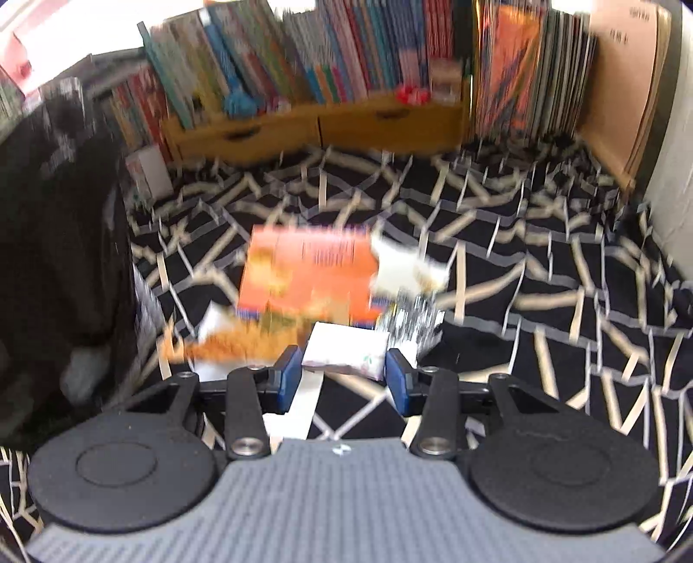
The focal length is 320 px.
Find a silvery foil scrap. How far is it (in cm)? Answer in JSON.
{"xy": [412, 319], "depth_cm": 25.8}
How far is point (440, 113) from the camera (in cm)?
44.6
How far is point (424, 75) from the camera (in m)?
0.44
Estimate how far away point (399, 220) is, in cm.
37.0
